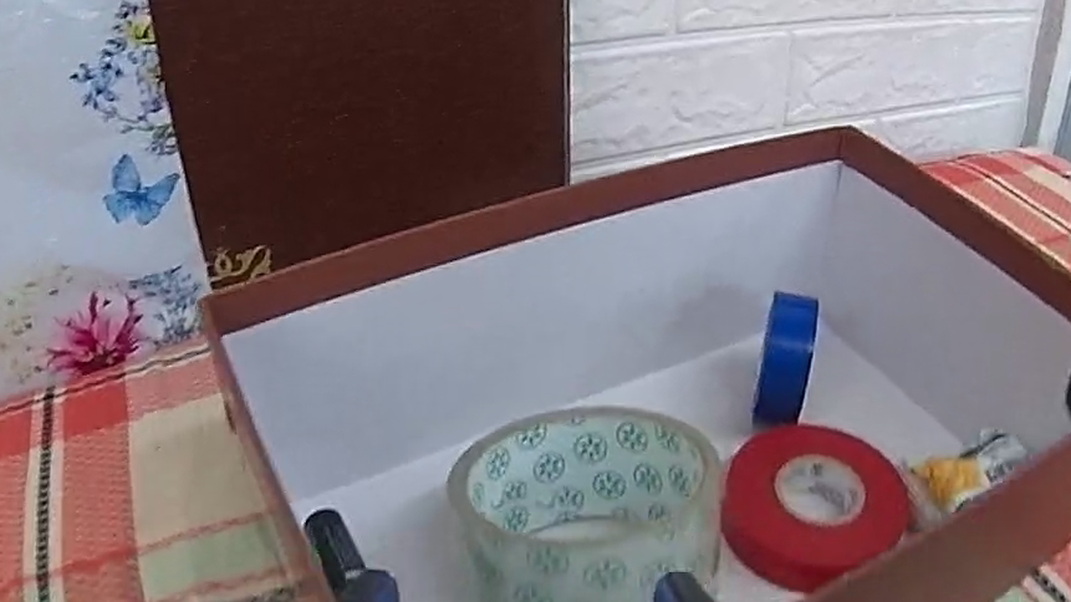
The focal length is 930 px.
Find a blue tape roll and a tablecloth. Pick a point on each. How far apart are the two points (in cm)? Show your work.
Blue tape roll: at (789, 358), depth ≈ 35.4 cm
Tablecloth: at (49, 498), depth ≈ 35.9 cm
Offset across the image ≈ 31.2 cm
Depth offset = 35.9 - 35.4 = 0.5 cm
Straight-line distance = √(offset across the image² + depth offset²) = √(31.2² + 0.5²) = 31.2 cm
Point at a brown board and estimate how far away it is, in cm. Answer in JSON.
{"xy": [360, 37], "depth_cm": 42.1}
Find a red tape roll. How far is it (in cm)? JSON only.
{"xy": [816, 505], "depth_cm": 34.4}
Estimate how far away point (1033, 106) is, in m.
0.705
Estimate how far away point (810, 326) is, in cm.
35.9
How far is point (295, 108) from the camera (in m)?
0.426
